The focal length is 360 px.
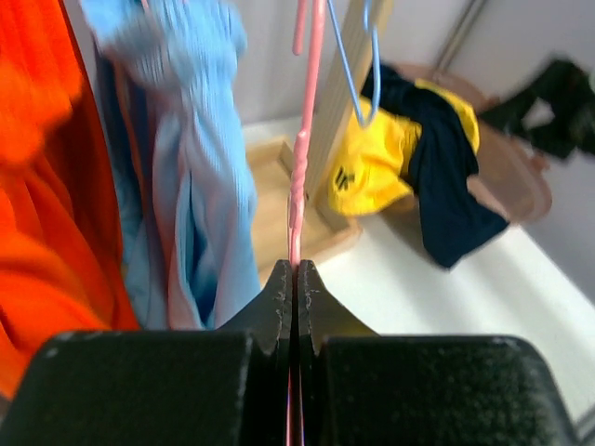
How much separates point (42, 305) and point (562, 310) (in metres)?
0.764

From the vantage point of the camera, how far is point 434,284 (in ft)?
1.979

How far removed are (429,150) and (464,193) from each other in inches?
3.36

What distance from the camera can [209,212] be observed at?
0.583 feet

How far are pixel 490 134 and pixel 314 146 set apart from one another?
427mm

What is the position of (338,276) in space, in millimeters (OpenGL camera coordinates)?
(65, -78, -571)

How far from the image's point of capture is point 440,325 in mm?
561

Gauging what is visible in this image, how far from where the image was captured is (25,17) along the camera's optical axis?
9.10 inches

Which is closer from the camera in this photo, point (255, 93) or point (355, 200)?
point (355, 200)

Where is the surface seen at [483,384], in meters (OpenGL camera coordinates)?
(0.016, -0.014, -0.031)

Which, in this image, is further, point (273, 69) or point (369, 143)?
point (273, 69)

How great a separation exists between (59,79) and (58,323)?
162 millimetres

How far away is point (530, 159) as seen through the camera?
0.679 m

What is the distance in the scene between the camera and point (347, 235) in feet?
1.870

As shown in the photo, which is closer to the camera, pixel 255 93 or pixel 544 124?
pixel 544 124

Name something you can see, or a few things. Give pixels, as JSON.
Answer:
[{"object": "pink hanger", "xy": [302, 158]}]

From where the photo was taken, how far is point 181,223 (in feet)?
0.642

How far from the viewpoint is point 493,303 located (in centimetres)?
60.9
